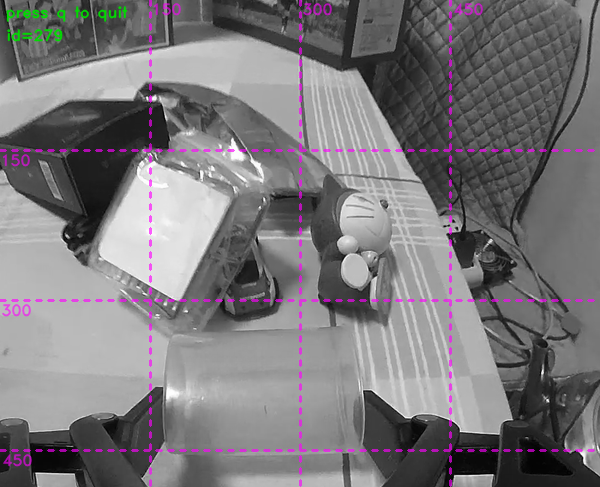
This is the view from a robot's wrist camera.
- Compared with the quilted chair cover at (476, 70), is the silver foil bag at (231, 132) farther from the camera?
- no
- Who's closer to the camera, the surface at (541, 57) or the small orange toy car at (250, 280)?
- the small orange toy car at (250, 280)
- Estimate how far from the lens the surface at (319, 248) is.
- around 23.1 cm
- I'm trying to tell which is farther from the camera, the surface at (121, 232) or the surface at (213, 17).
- the surface at (213, 17)
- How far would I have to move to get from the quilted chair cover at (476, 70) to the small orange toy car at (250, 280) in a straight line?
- around 64.8 cm
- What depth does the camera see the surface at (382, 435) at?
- around 10.5 cm
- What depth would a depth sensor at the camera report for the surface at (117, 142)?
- around 23.1 cm
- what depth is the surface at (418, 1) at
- around 57.5 cm
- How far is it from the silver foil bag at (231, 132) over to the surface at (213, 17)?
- around 46.1 cm
